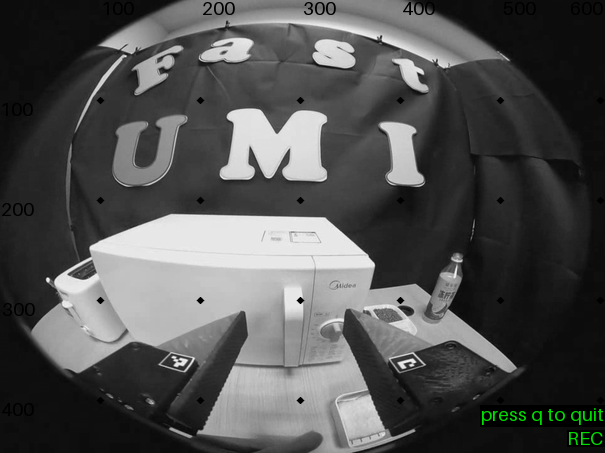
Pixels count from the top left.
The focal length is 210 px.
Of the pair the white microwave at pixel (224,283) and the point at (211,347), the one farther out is the white microwave at pixel (224,283).
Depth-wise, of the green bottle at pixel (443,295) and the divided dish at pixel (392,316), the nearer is the green bottle.
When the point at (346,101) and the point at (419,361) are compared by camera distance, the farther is the point at (346,101).
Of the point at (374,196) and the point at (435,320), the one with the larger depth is the point at (374,196).
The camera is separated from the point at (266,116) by 0.566 metres.
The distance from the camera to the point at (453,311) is 0.681 metres.
